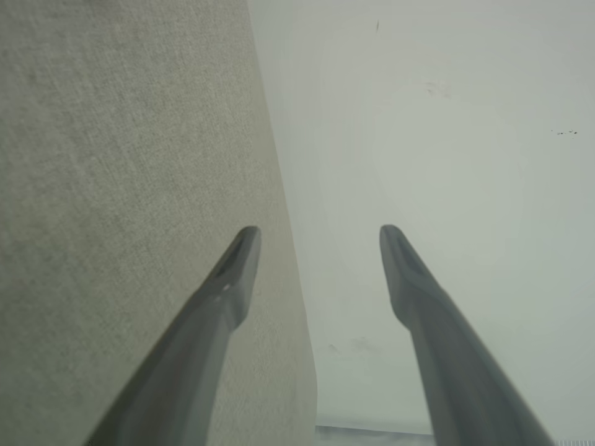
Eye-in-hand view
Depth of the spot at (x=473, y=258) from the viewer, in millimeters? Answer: Approx. 675mm.
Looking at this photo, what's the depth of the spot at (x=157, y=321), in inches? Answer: Approx. 7.2in.
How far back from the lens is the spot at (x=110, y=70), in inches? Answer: Approx. 6.0in.
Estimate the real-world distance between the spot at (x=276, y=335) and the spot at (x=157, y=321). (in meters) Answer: Approx. 0.203m.
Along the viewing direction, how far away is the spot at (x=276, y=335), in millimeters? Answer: Approx. 363mm.
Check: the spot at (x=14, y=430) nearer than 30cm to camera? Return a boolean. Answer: True
